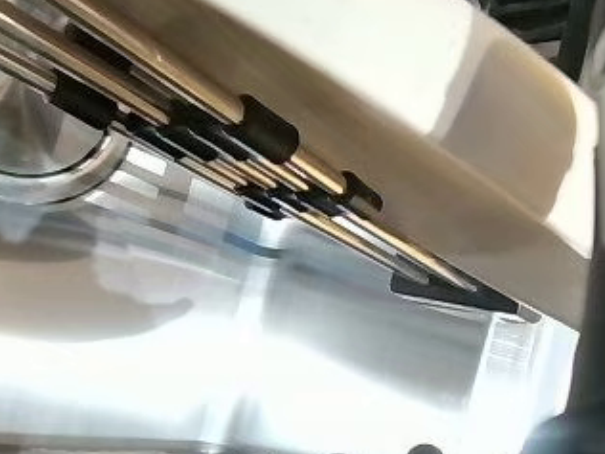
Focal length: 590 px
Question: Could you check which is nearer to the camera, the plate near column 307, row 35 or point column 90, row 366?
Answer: Pretty sure it's the plate near column 307, row 35.

